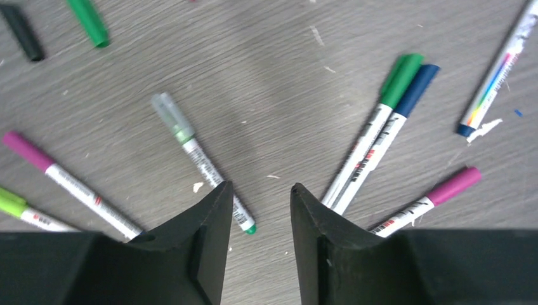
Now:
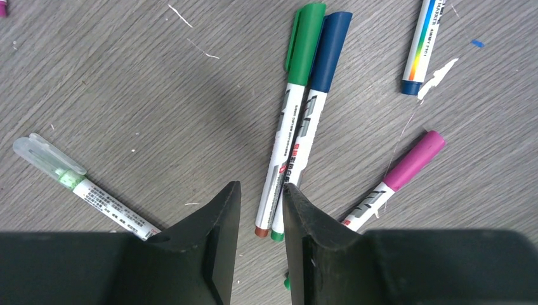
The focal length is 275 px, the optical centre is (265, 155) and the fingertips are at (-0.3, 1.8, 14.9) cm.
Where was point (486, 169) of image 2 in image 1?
[504, 208]
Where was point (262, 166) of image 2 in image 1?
[339, 160]
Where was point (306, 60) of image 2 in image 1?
[398, 91]
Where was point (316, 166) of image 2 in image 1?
[378, 172]
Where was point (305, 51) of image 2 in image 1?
[399, 84]
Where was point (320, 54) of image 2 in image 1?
[410, 89]
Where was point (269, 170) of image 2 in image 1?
[346, 164]
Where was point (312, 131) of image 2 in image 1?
[387, 143]
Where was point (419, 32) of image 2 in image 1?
[481, 93]
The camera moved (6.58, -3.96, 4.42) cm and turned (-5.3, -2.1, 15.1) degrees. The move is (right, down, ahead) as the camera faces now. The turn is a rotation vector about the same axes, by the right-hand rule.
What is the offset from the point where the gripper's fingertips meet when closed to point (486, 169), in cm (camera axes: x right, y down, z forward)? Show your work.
In image 1: (504, 208)
Lens distortion: small
Corrected for the turn = (504, 208) rotated by (5.3, 2.1, -15.1) degrees = (524, 117)
Disparity in y = 117 - 169 = -52 px
Pixels from centre = 117 - 155 = -38 px
Depth = (focal length * move down - pixels from centre * move ahead) / disparity = (275 * (-3.96) - (-38) * 4.42) / (-52) = (-1089 - (-167.96)) / (-52) = -921.04 / (-52) = 17.7 cm
Right of the camera: about 14.4 cm
Down from the camera: about 0.9 cm
From the fingertips = (right, down, depth) - fingertips = (14.4, 0.9, 17.7) - (-0.3, 1.8, 14.9) = (14.7, -0.9, 2.8) cm
Would the fingertips close on that exact spot? no
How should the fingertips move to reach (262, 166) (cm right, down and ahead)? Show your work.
In image 1: (339, 160)
Lens distortion: small
Corrected for the turn = (339, 160) rotated by (5.3, 2.1, -15.1) degrees = (346, 114)
Disparity in x = 346 - 262 = 84 px
Pixels from centre = 346 - 265 = 81 px
Depth = (focal length * move right - pixels from centre * move ahead) / disparity = (275 * 6.58 - 81 * 4.42) / 84 = (1809.5 - 358.02) / 84 = 1451.48 / 84 = 17.3 cm
Right of the camera = (x - centre x) * depth / focal length = (262 - 265) * 17.3 / 275 = -0.2 cm
Down from the camera = (y - centre y) * depth / focal length = (166 - 155) * 17.3 / 275 = 0.7 cm
From the fingertips = (right, down, depth) - fingertips = (-0.2, 0.7, 17.3) - (-0.3, 1.8, 14.9) = (0.1, -1.1, 2.4) cm
Would the fingertips close on that exact spot? no
